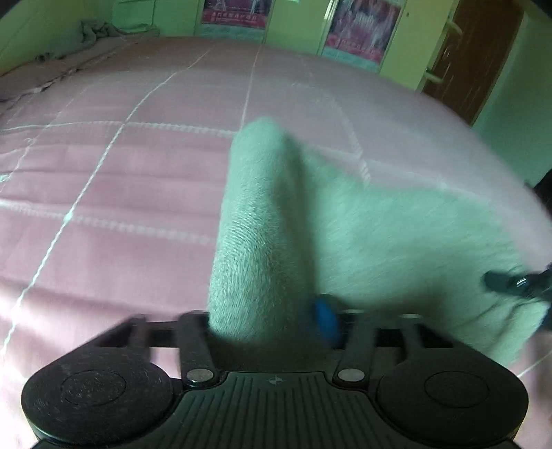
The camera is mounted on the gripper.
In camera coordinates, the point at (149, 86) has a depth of 406 mm.
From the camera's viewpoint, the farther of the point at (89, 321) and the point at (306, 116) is the point at (306, 116).
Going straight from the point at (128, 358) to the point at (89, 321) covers 126 mm.
